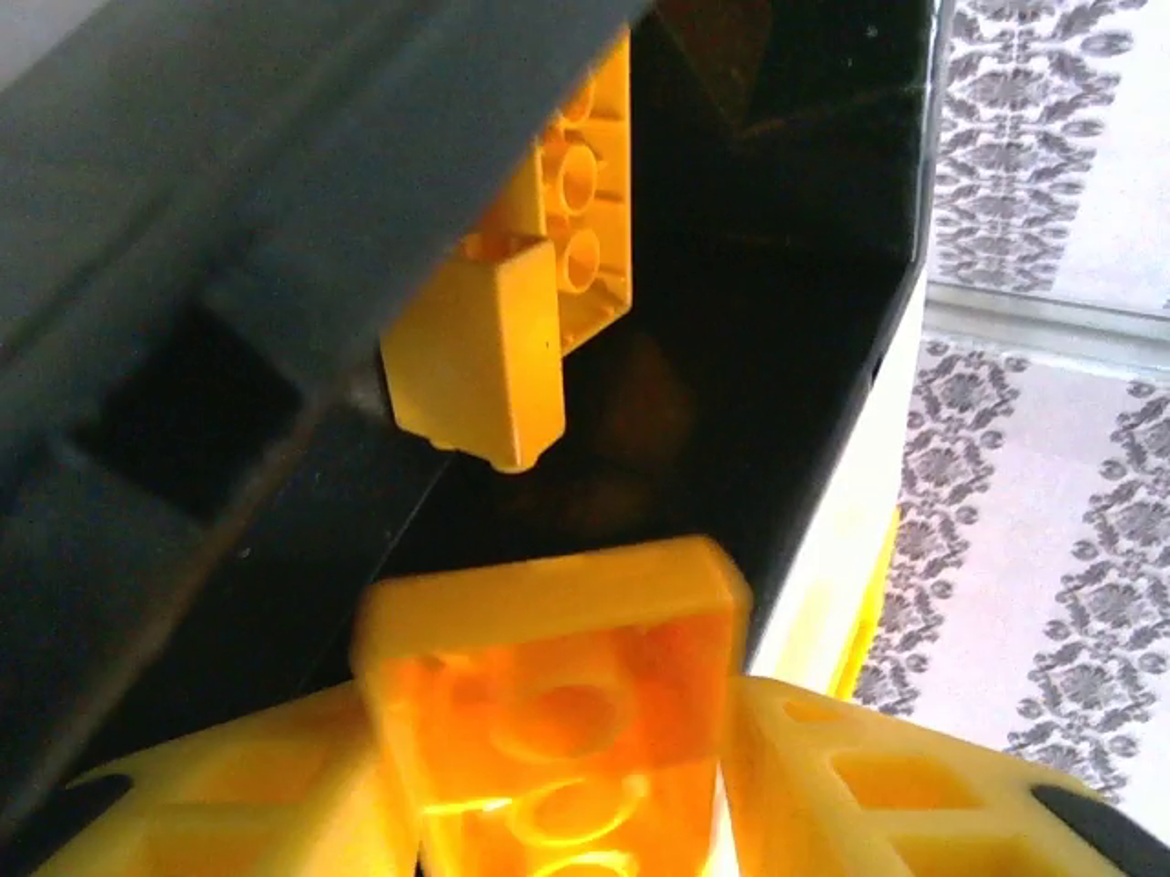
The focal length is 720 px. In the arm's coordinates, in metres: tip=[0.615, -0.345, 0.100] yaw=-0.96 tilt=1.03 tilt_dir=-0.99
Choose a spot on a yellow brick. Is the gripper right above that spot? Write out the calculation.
Yellow brick: at (549, 704)
Going straight down, the gripper lands at: (579, 706)
Offset right in the picture ≈ -0.010 m
Offset up in the picture ≈ 0.010 m
Picture right, in the arm's axes = (cos(yaw), sin(yaw)) = (cos(-0.96), sin(-0.96)) = (0.574, -0.819)
Picture up, in the arm's axes = (-sin(yaw), cos(yaw)) = (0.819, 0.574)
Move = offset right * picture right + offset up * picture up = -0.010 * (0.574, -0.819) + 0.010 * (0.819, 0.574) = (0.002, 0.014) m
New position = tip + move = (0.615, -0.345) + (0.002, 0.014) = (0.617, -0.331) m
Length of the move = sqrt(0.002^2 + 0.014^2) = 0.014 m
Lined up (within 0.02 m)? 0.014 < 0.02, so yes
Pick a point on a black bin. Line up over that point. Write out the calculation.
Black bin: at (787, 221)
Going straight down, the gripper lands at: (579, 706)
Offset right in the picture ≈ 0.104 m
Offset up in the picture ≈ 0.046 m
Picture right, in the arm's axes = (cos(yaw), sin(yaw)) = (cos(-0.96), sin(-0.96)) = (0.574, -0.819)
Picture up, in the arm's axes = (-sin(yaw), cos(yaw)) = (0.819, 0.574)
Move = offset right * picture right + offset up * picture up = 0.104 * (0.574, -0.819) + 0.046 * (0.819, 0.574) = (0.097, -0.059) m
New position = tip + move = (0.615, -0.345) + (0.097, -0.059) = (0.712, -0.404) m
Length of the move = sqrt(0.097^2 + (-0.059)^2) = 0.114 m
Already lined up (within 0.02 m)? 0.114 >= 0.02, so no
